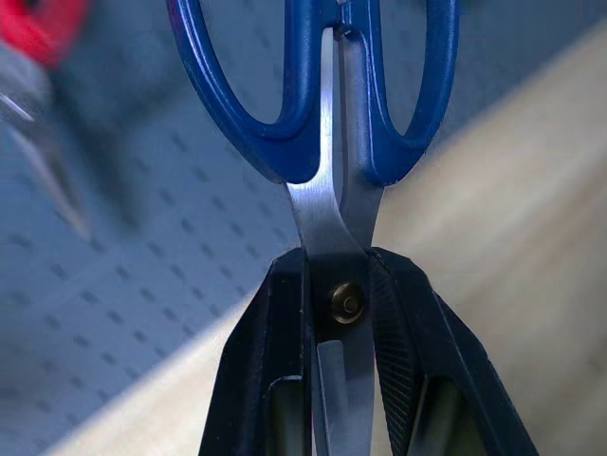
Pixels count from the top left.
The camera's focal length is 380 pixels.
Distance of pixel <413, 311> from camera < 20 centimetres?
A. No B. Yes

B

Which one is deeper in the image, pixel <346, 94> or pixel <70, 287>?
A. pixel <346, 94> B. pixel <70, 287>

B

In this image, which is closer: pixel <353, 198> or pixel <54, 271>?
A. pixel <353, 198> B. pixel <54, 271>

A

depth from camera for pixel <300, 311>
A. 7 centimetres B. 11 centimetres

A

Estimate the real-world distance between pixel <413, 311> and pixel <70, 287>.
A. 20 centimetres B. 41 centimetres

A

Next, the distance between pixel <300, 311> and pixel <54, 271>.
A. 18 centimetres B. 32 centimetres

A

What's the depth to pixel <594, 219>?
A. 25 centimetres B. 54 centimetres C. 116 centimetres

A

